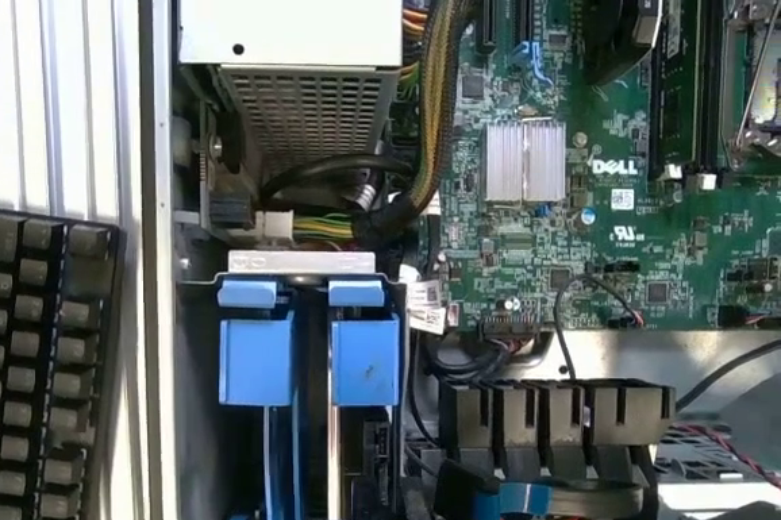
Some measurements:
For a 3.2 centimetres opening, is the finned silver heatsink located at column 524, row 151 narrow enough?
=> no
